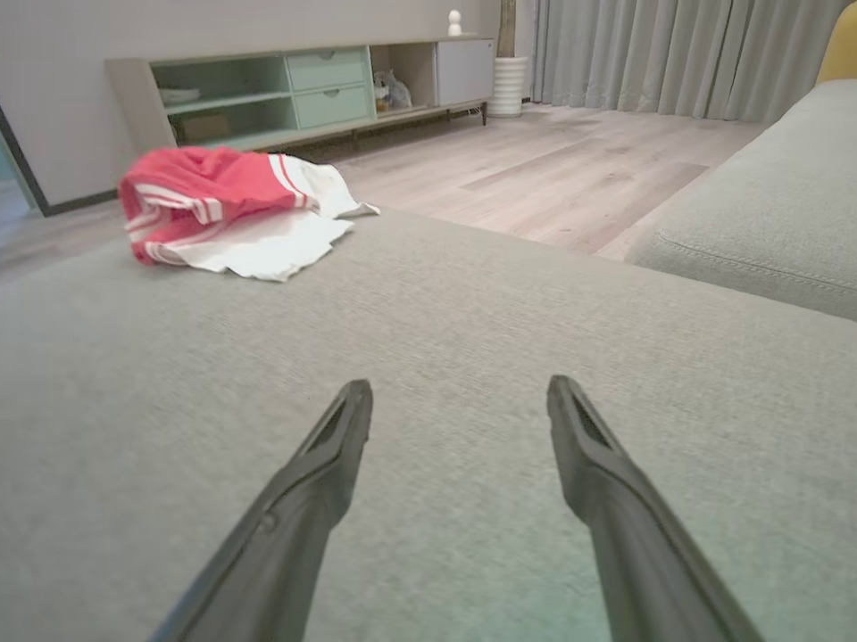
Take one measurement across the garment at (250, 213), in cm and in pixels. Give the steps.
Real size ≈ 20.1 cm
Endpoints: (119, 196), (350, 227)
Apparent size = √((350 - 119)² + (227 - 196)²) = 233 px
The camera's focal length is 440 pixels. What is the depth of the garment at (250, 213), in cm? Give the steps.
Distance = focal length · real size / apparent size = 440 · 20.1 / 233 = 38.0 cm
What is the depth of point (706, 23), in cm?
267.0
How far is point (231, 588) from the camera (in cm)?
6.1
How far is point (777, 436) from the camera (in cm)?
17.8
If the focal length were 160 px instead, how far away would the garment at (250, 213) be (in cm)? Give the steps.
Distance = focal length · real size / apparent size = 160 · 20.1 / 233 = 13.8 cm
